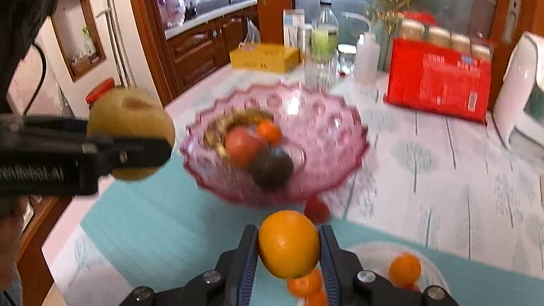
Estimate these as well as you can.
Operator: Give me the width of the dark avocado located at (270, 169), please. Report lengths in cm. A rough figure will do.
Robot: 6 cm
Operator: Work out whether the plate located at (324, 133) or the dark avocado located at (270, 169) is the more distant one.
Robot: the plate
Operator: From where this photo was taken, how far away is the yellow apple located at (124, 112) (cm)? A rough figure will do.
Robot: 12 cm
